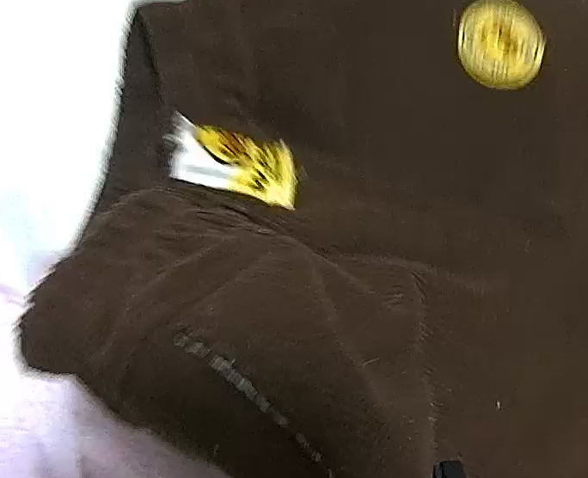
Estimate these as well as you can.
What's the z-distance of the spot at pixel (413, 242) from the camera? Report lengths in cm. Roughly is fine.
22 cm
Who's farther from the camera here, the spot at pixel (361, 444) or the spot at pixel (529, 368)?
The spot at pixel (529, 368)
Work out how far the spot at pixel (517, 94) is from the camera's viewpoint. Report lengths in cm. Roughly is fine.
24 cm
